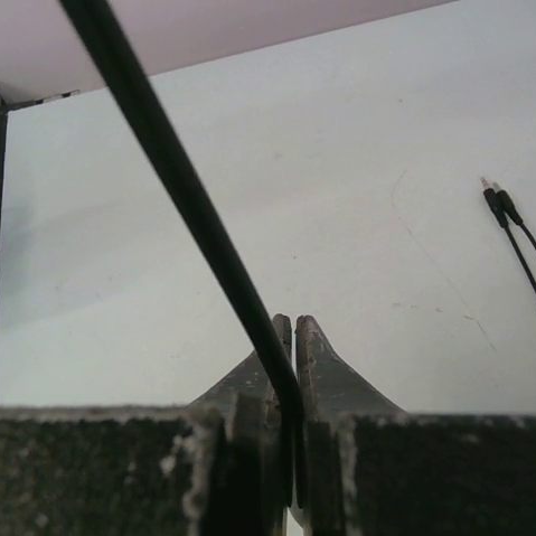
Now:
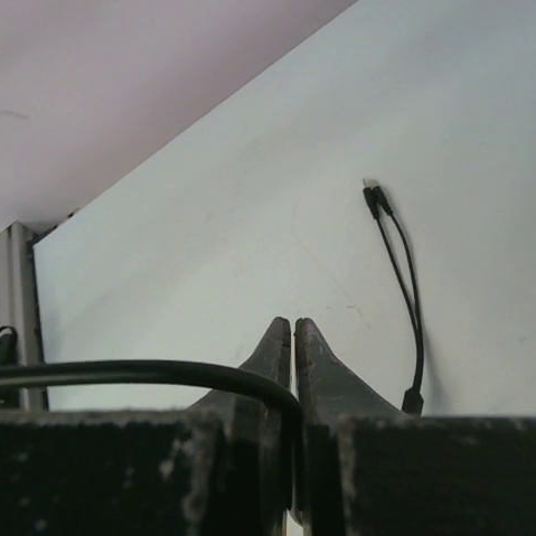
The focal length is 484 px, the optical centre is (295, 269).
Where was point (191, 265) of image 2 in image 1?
[245, 204]
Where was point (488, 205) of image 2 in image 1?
out of view
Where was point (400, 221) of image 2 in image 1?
[535, 237]
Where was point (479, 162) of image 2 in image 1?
out of view
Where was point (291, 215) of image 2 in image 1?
[390, 187]
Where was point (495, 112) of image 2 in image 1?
out of view
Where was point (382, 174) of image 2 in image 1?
[510, 178]
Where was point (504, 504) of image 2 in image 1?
on the gripper
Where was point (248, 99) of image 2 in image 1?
[341, 46]
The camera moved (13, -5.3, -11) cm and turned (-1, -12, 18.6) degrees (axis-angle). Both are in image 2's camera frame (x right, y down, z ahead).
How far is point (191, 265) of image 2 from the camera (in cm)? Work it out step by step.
Match in image 1: (245, 204)
Lens distortion: small
Without the rotation = (245, 204) rotated by (1, 12, -18.6) degrees = (325, 199)
Shift in x = 325 − 191 = 134 px
Pixels from centre = 325 − 295 = 30 px
Depth = (focal length × move right − pixels from centre × move ahead) ÷ shift = (484 × 13 − 30 × (-11)) ÷ 134 = (6292 − (-330)) ÷ 134 = 6622 ÷ 134 = 49.4 cm
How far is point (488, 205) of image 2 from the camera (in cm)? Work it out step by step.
Match in image 1: out of view, so can't triangulate
Estimated depth ≈ 38.1 cm
